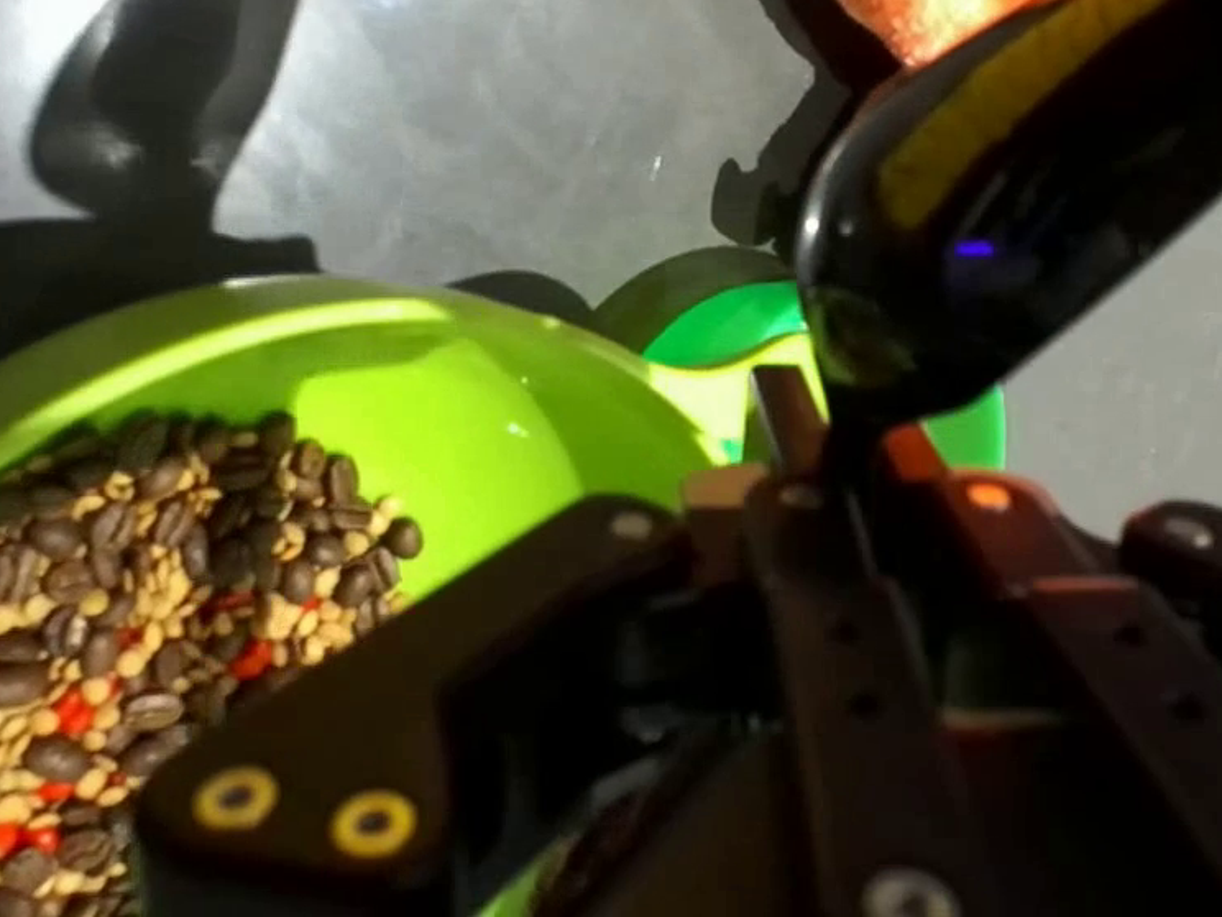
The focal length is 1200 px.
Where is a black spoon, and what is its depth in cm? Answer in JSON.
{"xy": [1107, 130], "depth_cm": 11.2}
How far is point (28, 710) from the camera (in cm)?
21.8
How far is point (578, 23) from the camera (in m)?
0.280
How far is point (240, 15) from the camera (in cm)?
23.5
